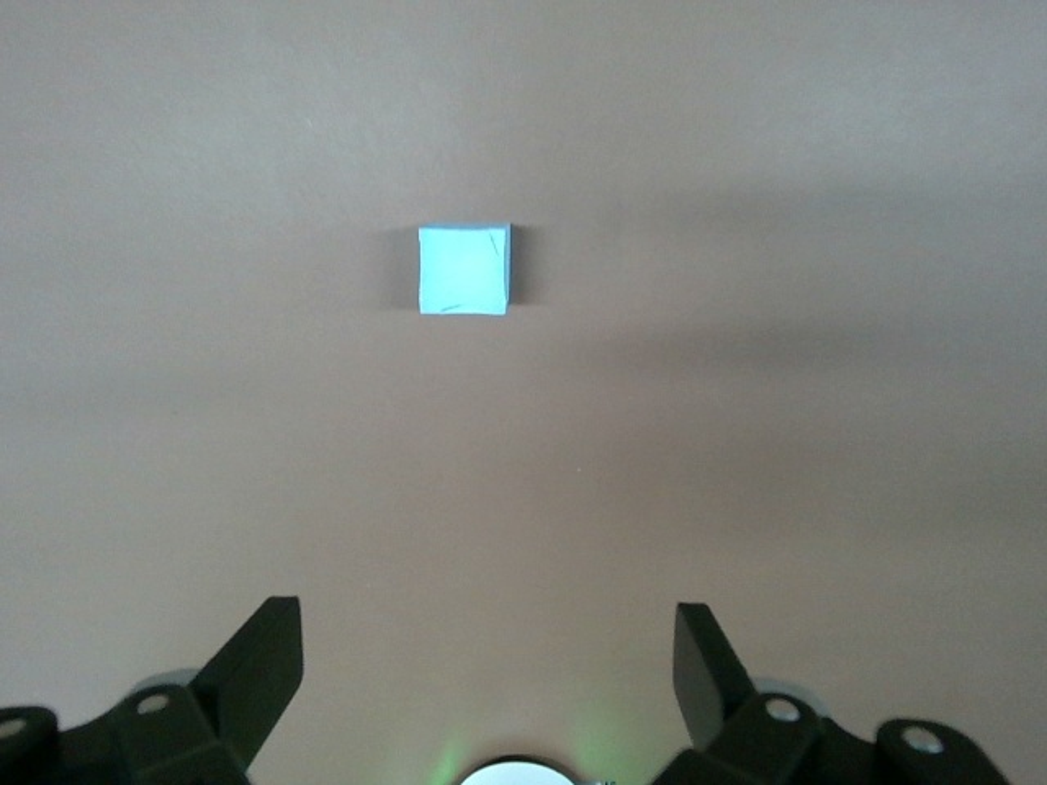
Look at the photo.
How much is the width of the light blue block? (in centimetres) Format: JSON
Answer:
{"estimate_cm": 6.1}
Distance of the light blue block from the lens? (in centimetres) Format: JSON
Answer:
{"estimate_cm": 44.1}
